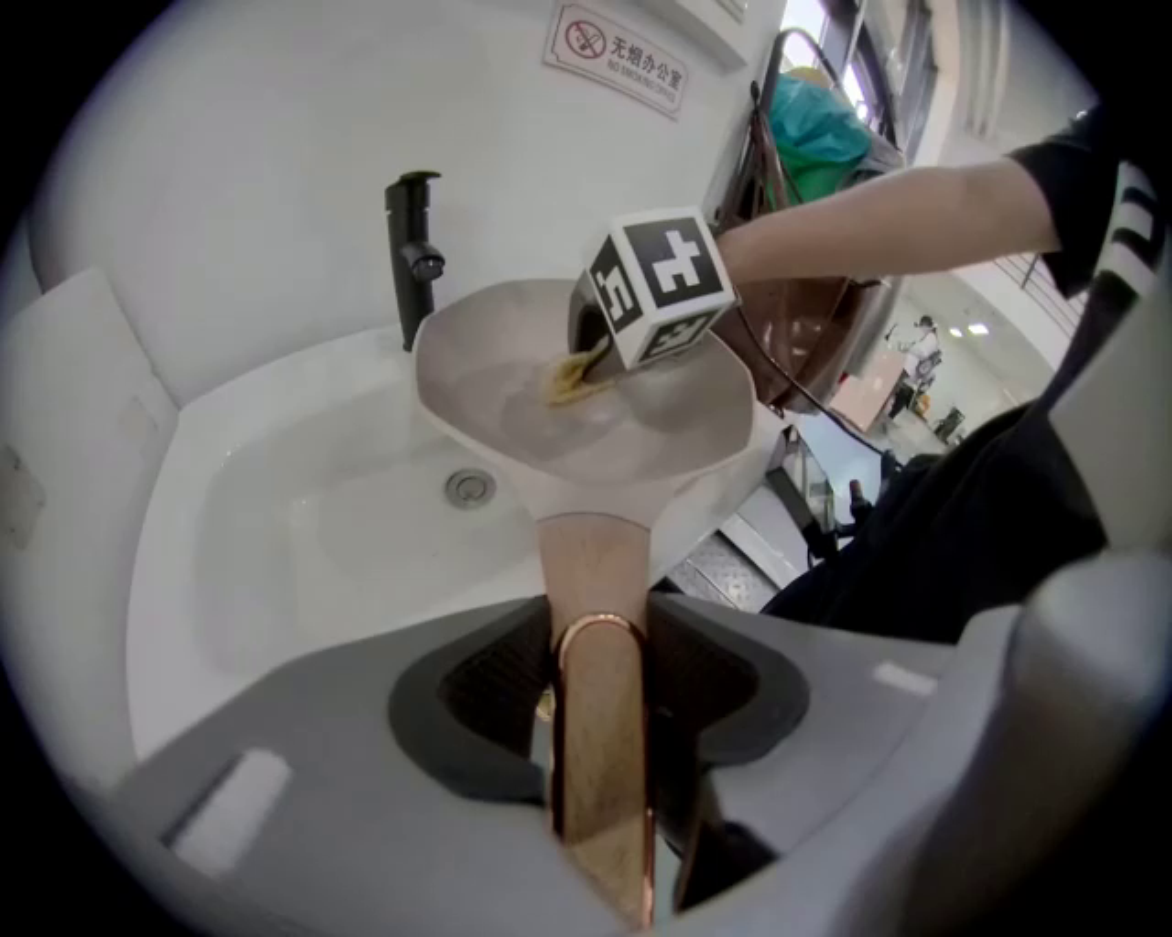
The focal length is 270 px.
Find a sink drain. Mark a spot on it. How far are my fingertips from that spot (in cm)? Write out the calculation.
Where the fingertips would meet: pixel (607, 593), depth ≈ 11.0 cm
Sink drain: pixel (469, 489), depth ≈ 31.7 cm
Forward = object depth − fingertip depth = 31.7 − 11.0 = 20.7 cm
Right of the fingertips ≈ -15.1 cm
Down from the fingertips ≈ -2.6 cm
Distance = √(forward² + right² + down²) = √(20.7² + (-15.1)² + (-2.6)²) = 25.8 cm
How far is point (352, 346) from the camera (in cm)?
26.4
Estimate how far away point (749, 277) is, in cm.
18.2
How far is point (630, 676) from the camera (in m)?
0.079
